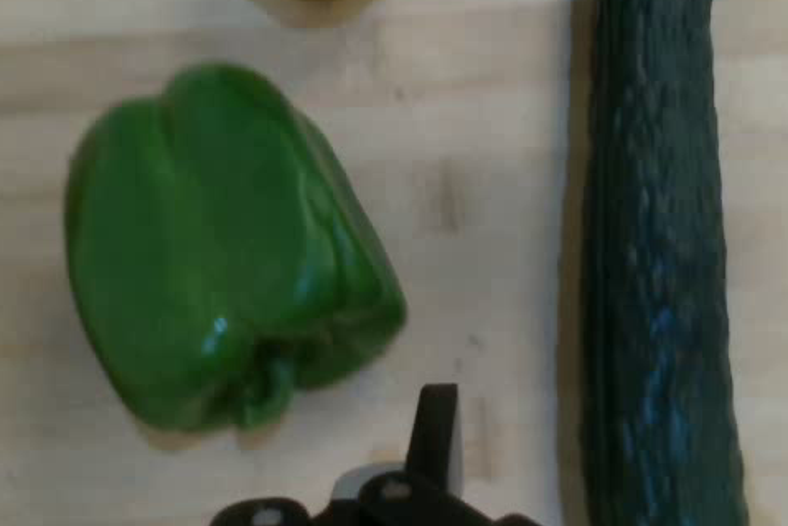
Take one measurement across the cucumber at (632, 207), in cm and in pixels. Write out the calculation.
Real span ≈ 3.5 cm
Endpoints: (583, 210), (720, 204)
Span in pixels = sqrt((720 - 583)^2 + (210 - 204)^2) = 137 px
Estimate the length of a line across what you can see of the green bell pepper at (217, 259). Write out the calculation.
Real span ≈ 7.9 cm
Endpoints: (137, 101), (289, 398)
Span in pixels = sqrt((289 - 137)^2 + (398 - 101)^2) = 334 px
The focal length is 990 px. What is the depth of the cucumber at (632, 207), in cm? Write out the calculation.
Depth = focal length * real span / span in pixels = 990 * 3.5 / 137 = 25.3 cm
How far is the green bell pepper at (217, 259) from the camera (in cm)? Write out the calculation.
Depth = focal length * real span / span in pixels = 990 * 7.9 / 334 = 23.4 cm
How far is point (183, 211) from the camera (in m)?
0.224
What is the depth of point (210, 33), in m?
0.304
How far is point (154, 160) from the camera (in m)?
0.230
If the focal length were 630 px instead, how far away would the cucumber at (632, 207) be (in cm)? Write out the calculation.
Depth = focal length * real span / span in pixels = 630 * 3.5 / 137 = 16.1 cm
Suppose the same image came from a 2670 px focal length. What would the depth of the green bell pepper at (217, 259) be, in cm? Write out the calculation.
Depth = focal length * real span / span in pixels = 2670 * 7.9 / 334 = 63.2 cm
